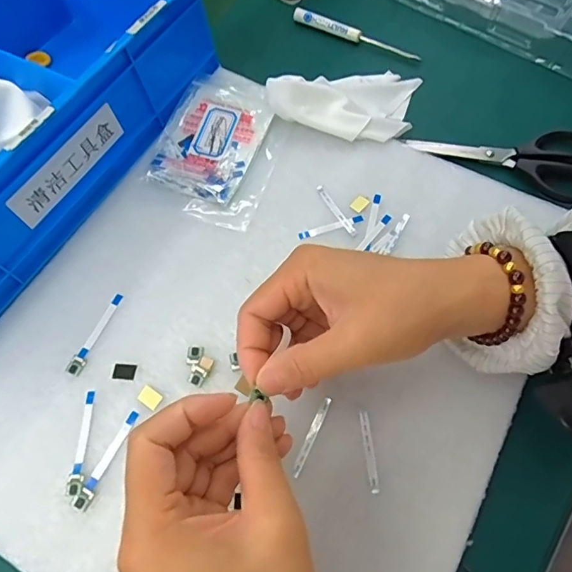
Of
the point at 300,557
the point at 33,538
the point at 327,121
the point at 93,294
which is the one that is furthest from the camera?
the point at 327,121

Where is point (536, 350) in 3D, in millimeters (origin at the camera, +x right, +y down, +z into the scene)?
(135, 34, 244)

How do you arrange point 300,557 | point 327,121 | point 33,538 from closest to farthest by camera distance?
point 300,557
point 33,538
point 327,121

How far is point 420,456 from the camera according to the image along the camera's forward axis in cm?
28.3

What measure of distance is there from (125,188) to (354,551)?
0.300m

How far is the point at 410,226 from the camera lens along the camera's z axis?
0.344 m

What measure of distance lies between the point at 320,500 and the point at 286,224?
0.620 ft

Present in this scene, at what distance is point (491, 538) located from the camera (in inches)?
10.77

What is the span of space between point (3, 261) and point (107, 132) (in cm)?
11.7

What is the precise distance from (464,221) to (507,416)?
146 millimetres

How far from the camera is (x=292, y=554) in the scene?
19.4 cm

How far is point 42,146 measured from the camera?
0.304m

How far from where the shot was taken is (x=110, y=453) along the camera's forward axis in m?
0.291

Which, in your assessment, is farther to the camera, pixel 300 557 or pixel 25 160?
pixel 25 160

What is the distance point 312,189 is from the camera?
0.360 meters

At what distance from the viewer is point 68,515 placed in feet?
0.913

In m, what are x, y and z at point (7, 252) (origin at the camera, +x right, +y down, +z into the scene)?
(-0.187, -0.023, 0.319)

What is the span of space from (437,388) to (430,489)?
5.9 cm

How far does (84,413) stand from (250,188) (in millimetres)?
196

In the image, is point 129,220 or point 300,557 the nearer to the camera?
point 300,557

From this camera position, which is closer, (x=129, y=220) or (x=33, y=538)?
(x=33, y=538)

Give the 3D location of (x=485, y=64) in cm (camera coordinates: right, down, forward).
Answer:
(18.8, -20.9, 42.3)

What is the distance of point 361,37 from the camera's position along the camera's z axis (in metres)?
0.429
